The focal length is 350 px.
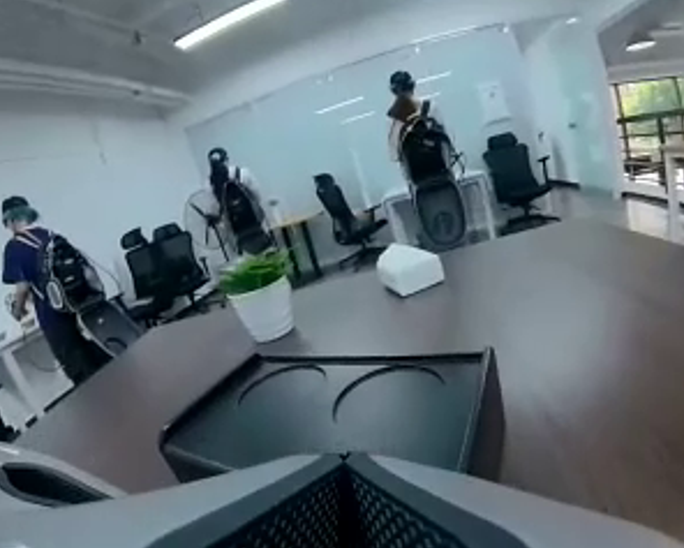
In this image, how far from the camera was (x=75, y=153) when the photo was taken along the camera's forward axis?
297.4cm

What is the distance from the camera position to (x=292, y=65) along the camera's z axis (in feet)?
12.601

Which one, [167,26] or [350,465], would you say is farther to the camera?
[167,26]

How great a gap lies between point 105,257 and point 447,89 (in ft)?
13.319

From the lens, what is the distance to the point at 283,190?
14.273 feet

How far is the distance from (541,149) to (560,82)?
98.4 centimetres

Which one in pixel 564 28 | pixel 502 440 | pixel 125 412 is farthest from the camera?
pixel 564 28

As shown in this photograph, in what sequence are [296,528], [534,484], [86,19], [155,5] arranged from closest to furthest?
[296,528]
[534,484]
[86,19]
[155,5]

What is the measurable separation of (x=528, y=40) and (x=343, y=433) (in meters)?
4.914

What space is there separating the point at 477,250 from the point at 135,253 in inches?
142.33

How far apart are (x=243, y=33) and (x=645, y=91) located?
196.47 inches

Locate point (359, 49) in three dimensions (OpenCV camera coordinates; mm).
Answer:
(188, -2578, 3645)

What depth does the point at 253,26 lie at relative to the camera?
369.7 cm

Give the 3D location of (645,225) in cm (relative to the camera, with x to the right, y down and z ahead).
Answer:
(268.2, -44.9, 249.7)

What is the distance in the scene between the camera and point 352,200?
166.05 inches

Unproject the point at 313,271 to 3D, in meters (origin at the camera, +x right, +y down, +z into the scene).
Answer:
(-0.356, -0.031, 4.282)

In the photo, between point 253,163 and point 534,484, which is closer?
point 534,484

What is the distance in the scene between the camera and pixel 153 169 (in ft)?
13.056

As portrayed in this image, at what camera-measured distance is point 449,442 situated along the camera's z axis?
17.9cm

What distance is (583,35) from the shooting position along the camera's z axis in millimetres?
3096

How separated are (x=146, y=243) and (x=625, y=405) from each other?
13.000ft

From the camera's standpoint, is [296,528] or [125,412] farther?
[125,412]

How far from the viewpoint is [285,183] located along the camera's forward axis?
432.4 centimetres
